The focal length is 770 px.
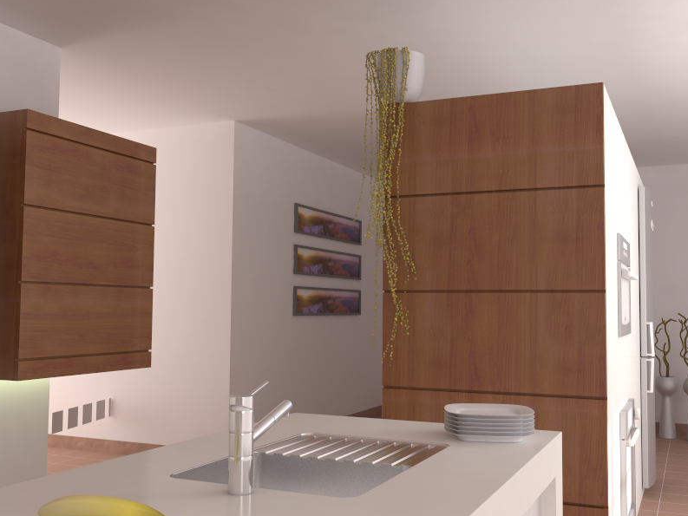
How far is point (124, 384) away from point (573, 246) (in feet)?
13.3

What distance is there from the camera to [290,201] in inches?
253

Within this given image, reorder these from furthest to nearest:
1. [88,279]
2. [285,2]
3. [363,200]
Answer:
1. [363,200]
2. [88,279]
3. [285,2]

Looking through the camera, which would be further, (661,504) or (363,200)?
(363,200)

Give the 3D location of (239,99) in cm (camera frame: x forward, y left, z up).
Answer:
(509, 69, 105)

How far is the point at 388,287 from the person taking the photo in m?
3.24

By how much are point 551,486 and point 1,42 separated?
10.7ft

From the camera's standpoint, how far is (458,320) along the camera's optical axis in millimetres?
3105

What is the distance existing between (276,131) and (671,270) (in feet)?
12.8

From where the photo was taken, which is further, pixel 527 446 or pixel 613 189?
pixel 613 189

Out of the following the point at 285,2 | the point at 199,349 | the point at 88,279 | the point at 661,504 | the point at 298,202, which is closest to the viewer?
the point at 285,2

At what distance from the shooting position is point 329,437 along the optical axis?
6.51 ft

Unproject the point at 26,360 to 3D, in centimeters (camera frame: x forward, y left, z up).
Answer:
(342, 141, -45)

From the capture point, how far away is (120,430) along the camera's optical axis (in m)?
5.92

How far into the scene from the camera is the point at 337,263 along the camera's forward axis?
723cm

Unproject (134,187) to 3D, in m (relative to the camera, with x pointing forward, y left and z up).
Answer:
(4.07, 1.11, 0.37)

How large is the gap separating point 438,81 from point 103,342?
2.44m

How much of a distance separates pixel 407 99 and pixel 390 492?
7.17 ft

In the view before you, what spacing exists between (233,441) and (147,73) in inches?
142

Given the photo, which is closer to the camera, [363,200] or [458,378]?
[458,378]

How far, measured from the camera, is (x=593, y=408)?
2.87 metres

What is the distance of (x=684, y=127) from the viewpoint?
573 cm

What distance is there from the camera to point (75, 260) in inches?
145
